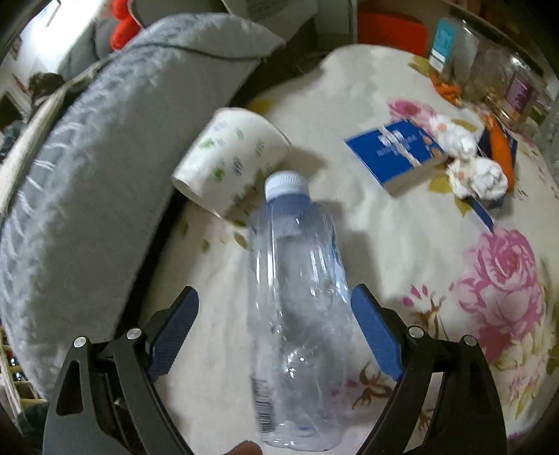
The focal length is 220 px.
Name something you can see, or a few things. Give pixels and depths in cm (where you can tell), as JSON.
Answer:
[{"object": "grey cushion", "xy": [87, 193]}, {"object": "tipped paper cup", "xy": [231, 158], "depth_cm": 14.8}, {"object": "bottle", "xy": [297, 315]}, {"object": "flowered worktop", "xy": [402, 245], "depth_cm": 14.7}]

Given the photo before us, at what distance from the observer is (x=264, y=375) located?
12.4 cm

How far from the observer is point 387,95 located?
21.1 cm

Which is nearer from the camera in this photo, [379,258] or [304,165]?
[379,258]

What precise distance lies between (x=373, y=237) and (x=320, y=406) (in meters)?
0.133

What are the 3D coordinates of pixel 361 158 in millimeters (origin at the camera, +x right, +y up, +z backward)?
(72, 61, -162)

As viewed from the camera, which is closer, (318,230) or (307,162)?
(318,230)

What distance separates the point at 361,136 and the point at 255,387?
8.77 inches

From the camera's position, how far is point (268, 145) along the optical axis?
15.8 centimetres

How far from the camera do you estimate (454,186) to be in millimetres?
151

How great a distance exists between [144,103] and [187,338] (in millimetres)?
210

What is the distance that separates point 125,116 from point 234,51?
166 millimetres

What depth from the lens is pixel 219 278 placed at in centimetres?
16.5

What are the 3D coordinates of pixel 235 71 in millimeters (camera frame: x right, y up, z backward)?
(-50, 199, -211)

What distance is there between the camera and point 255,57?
22.4 centimetres

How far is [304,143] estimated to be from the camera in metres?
0.201

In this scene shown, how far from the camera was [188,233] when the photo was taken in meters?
0.185
